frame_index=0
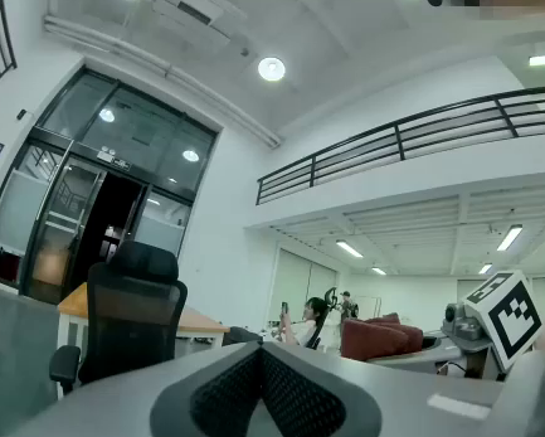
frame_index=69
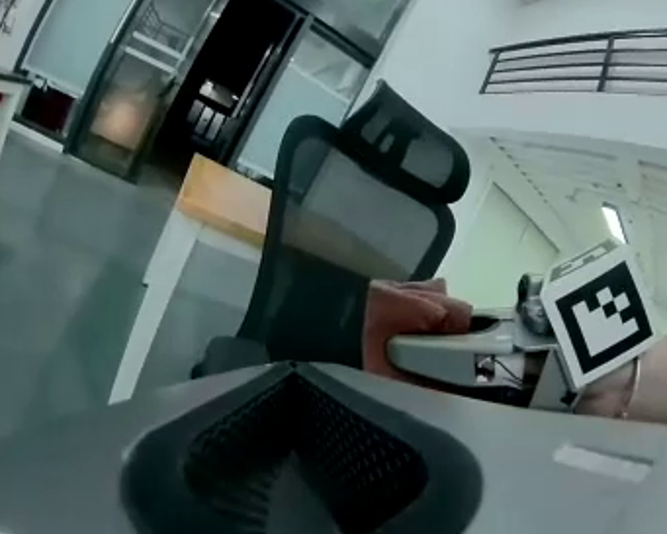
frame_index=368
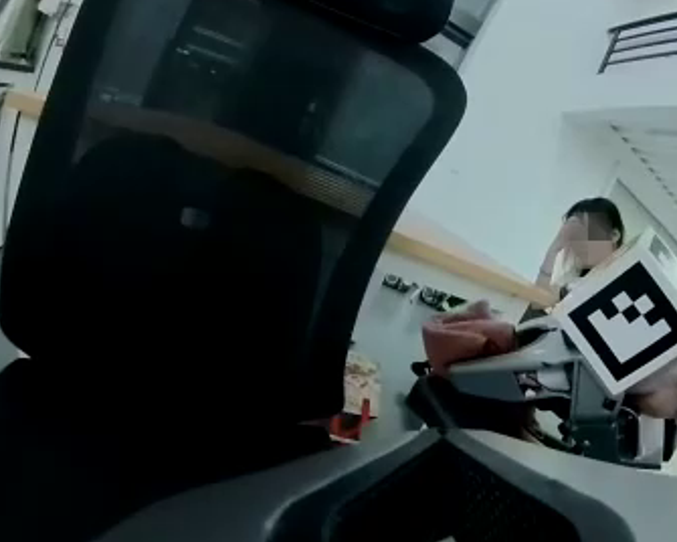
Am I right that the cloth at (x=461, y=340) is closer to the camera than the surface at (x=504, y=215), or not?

yes

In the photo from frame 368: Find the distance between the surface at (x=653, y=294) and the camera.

0.10 m

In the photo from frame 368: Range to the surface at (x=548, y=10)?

2.05 m

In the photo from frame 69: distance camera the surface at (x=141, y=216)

2.01 m

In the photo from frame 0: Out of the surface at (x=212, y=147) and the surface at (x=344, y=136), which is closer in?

the surface at (x=344, y=136)

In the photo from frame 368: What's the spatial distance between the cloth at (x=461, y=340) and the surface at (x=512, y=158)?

3.06 m

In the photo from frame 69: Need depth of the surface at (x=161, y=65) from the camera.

2.14 m

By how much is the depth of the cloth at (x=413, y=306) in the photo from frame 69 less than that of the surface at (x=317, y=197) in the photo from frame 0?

2.74 m

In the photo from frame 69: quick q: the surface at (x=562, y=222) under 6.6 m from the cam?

yes

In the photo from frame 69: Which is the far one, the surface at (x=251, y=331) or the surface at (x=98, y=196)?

the surface at (x=98, y=196)

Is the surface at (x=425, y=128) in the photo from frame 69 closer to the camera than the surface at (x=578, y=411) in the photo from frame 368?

no

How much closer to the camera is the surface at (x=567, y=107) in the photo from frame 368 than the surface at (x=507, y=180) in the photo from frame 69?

1.73 m

